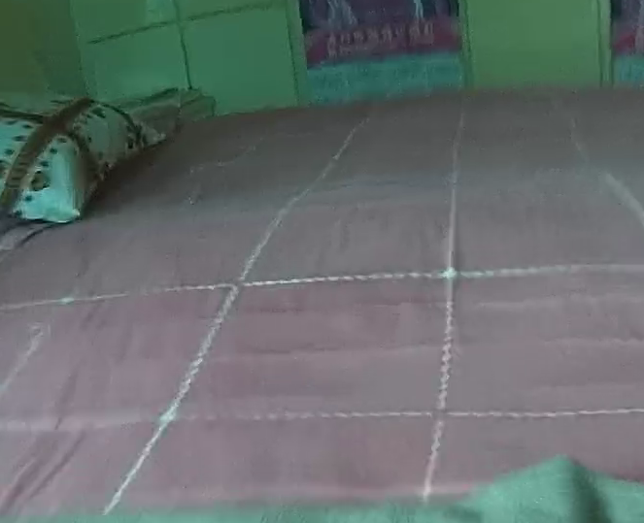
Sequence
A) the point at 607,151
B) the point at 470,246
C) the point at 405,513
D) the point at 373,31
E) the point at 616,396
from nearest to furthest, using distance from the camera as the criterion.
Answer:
the point at 405,513, the point at 616,396, the point at 470,246, the point at 607,151, the point at 373,31

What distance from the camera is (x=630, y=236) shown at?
0.51 metres

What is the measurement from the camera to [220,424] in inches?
14.58

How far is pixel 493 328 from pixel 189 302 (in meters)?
0.22

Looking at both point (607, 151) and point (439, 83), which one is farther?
point (439, 83)

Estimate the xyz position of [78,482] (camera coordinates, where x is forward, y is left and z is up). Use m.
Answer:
(0.343, 0.126, -0.105)

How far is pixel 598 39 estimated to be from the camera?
166.5 centimetres

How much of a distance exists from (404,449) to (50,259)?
46.2 centimetres

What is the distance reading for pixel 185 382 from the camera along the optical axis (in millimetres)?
415

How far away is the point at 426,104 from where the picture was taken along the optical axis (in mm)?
1156

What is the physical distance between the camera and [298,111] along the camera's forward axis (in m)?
1.24

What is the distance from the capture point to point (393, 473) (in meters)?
0.31

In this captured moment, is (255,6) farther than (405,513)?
Yes

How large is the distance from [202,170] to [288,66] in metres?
1.00

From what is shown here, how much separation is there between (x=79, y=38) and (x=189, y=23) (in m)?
0.32

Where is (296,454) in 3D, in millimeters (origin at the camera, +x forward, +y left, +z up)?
(336, 13, -90)

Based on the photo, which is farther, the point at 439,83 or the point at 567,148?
the point at 439,83

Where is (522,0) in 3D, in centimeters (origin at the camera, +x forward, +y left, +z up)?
(166.9, -45.7, 66.0)

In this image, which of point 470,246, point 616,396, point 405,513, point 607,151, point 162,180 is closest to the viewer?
point 405,513

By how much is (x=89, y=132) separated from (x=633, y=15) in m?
1.34

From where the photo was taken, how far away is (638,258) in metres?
0.47

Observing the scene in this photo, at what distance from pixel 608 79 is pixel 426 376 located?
61.40 inches

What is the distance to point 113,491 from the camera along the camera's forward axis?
331mm
